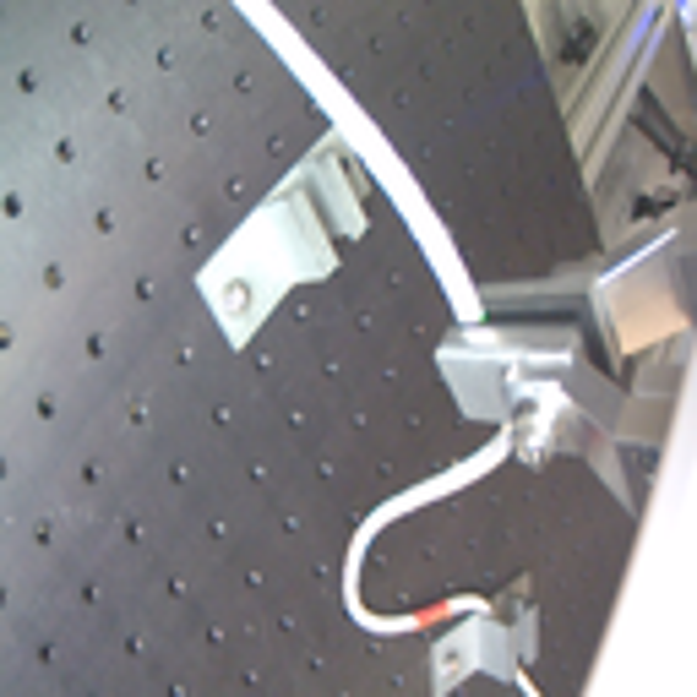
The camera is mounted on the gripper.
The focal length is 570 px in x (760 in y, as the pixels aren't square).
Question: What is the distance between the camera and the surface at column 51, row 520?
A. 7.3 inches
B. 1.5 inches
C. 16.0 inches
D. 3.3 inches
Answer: A.

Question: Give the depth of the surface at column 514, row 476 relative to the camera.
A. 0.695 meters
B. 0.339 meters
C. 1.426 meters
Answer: B.

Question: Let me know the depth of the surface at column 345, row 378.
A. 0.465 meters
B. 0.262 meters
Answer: B.

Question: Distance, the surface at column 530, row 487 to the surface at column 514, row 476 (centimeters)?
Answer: 2.0 centimeters

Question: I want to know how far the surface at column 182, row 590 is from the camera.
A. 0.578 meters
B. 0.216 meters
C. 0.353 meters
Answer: B.

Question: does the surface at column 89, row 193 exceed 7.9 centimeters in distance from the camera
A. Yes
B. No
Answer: A.

